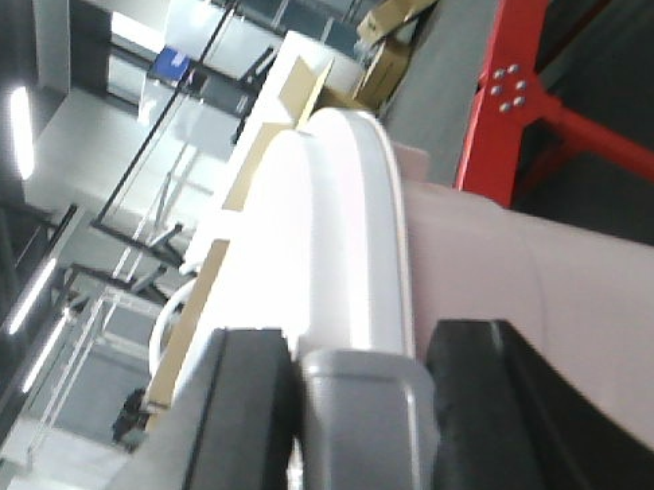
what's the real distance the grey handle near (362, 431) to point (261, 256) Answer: 156mm.
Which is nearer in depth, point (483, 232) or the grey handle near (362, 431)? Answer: The grey handle near (362, 431).
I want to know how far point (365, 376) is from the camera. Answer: 104mm.
